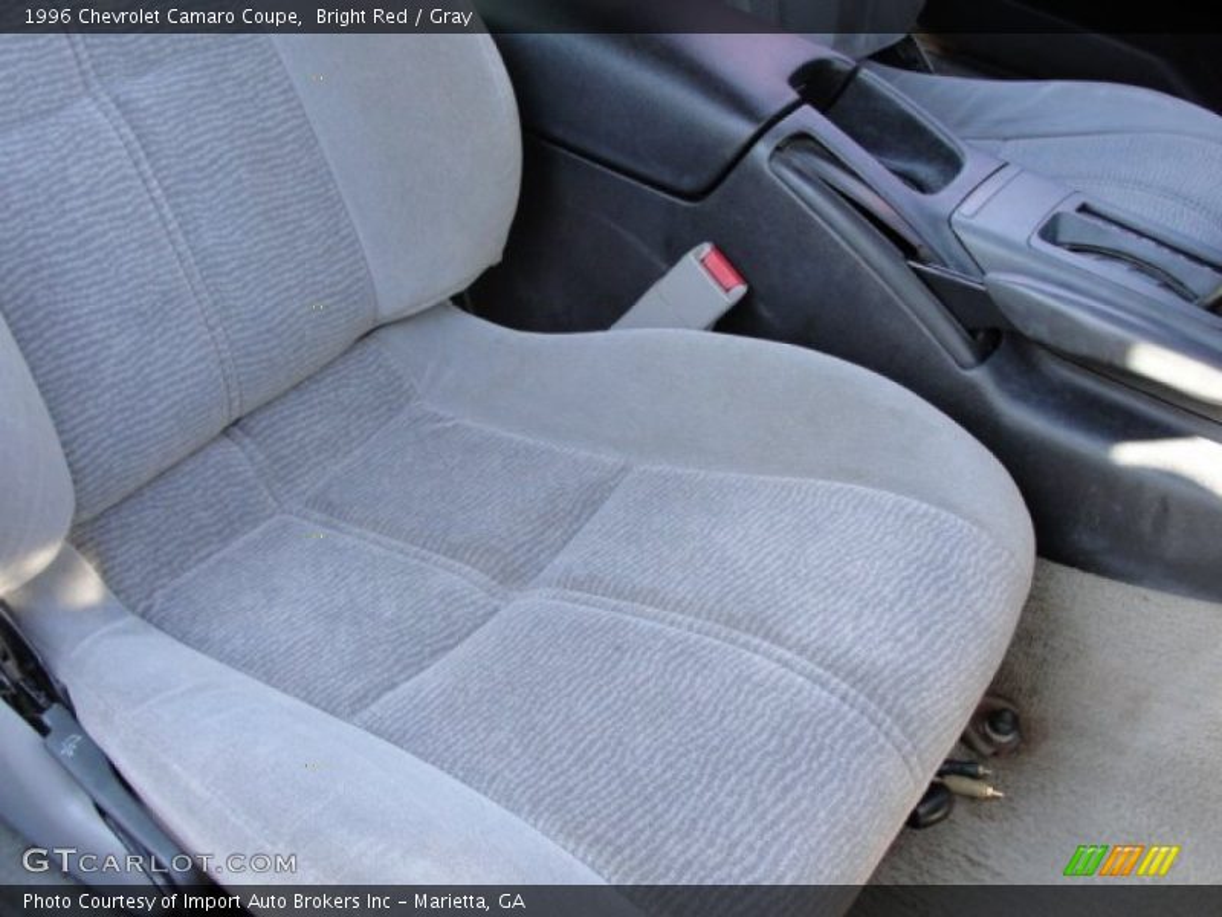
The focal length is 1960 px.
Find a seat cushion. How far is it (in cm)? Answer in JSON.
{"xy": [565, 598], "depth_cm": 107.5}
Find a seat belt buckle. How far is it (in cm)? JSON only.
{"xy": [689, 294], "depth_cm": 126.1}
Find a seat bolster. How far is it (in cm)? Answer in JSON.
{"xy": [709, 411], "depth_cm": 115.6}
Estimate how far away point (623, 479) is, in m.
1.154
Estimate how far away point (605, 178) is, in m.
1.285
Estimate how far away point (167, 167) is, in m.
1.090
